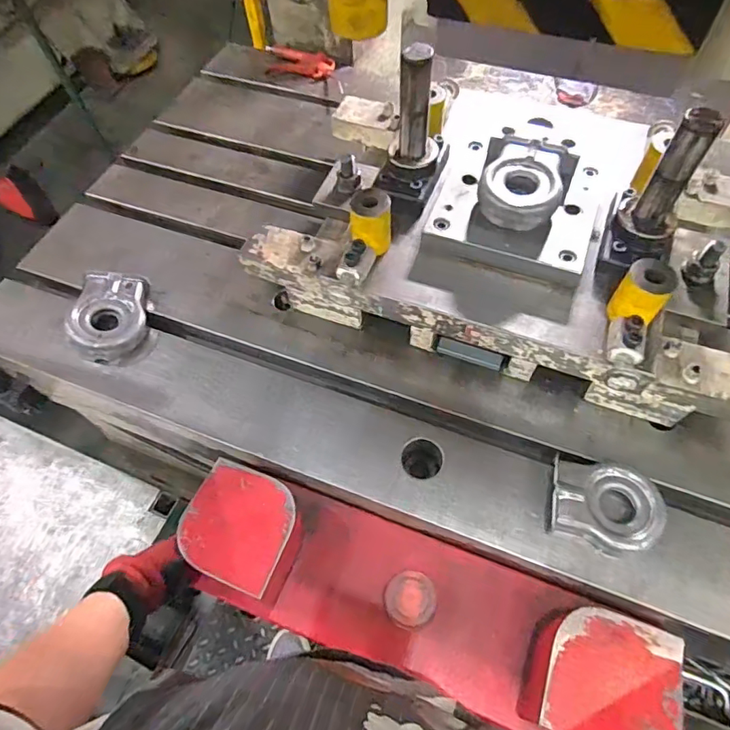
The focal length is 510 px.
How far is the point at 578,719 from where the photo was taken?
472mm

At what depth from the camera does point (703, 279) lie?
2.147 ft

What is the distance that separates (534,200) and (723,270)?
0.895 feet

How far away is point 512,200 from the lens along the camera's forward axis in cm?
62.3

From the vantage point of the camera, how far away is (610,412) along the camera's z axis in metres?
0.65

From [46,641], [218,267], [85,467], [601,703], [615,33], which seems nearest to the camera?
[615,33]

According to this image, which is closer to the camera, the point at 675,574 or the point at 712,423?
the point at 675,574

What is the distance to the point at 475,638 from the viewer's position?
57.8 cm

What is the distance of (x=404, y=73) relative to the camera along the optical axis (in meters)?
0.60

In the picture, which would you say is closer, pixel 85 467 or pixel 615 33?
pixel 615 33

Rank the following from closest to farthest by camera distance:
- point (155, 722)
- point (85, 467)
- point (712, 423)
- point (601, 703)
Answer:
1. point (155, 722)
2. point (601, 703)
3. point (712, 423)
4. point (85, 467)

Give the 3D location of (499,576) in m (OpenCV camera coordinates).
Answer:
(0.156, 0.244, 0.592)

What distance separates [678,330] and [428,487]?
1.243ft

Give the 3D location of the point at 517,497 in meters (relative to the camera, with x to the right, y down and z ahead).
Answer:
(0.179, 0.155, 0.598)

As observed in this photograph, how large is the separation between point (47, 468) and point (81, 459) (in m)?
0.08

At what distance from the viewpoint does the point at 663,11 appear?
354 millimetres

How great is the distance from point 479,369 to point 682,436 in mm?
261

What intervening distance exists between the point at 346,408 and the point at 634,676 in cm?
41.4

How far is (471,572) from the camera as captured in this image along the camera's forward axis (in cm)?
60.0

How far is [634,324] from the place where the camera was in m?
0.56

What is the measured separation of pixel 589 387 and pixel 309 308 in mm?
389

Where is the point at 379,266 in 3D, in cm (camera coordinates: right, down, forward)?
(1.9, -12.7, 65.0)

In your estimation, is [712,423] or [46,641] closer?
[46,641]
